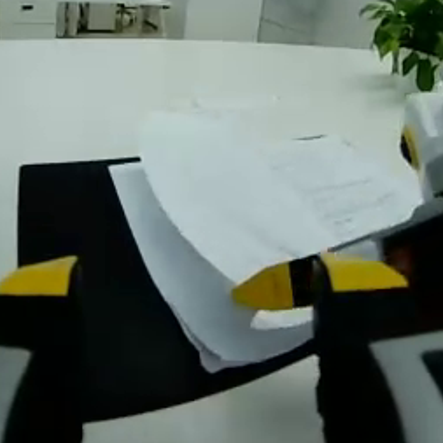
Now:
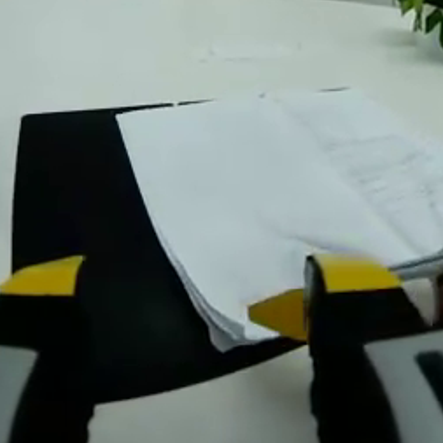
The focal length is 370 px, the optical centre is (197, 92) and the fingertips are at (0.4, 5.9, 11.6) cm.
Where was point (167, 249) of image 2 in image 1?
[159, 286]
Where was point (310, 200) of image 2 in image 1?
[289, 240]
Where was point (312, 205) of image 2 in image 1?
[290, 244]
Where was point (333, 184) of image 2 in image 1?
[310, 226]
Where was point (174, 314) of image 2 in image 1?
[166, 344]
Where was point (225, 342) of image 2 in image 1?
[214, 364]
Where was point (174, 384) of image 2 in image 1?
[165, 403]
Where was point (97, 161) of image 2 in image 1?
[91, 208]
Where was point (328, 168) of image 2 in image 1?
[305, 213]
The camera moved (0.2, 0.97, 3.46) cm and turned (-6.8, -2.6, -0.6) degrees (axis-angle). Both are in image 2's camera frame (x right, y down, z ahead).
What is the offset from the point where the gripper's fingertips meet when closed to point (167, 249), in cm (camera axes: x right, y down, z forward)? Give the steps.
Same point in image 1: (159, 286)
Lens distortion: too large to triangulate
Depth by eye ≈ 25.0 cm
Right of the camera ≈ -2.2 cm
Down from the camera ≈ 11.4 cm
Offset = (right, down, depth) - fingertips = (-2.2, 11.4, 25.0) - (0.4, 5.9, 11.6) = (-2.6, 5.5, 13.4) cm
Would the fingertips close on that exact spot? no
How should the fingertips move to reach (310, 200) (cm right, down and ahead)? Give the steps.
Same point in image 1: (289, 240)
Lens distortion: too large to triangulate
Depth by eye ≈ 30.4 cm
Right of the camera ≈ 9.9 cm
Down from the camera ≈ 9.5 cm
Offset = (right, down, depth) - fingertips = (9.9, 9.5, 30.4) - (0.4, 5.9, 11.6) = (9.5, 3.6, 18.8) cm
Would the fingertips close on that exact spot? no
